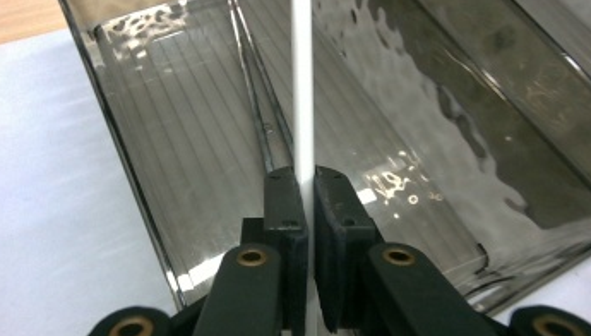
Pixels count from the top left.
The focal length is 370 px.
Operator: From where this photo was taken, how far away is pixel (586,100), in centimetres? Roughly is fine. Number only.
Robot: 17
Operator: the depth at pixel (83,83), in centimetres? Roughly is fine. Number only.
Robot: 23
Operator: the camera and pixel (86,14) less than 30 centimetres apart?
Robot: Yes
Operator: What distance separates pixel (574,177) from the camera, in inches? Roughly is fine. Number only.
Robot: 6
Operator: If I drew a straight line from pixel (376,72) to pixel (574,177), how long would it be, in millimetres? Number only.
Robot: 120
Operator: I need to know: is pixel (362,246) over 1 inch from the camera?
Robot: Yes
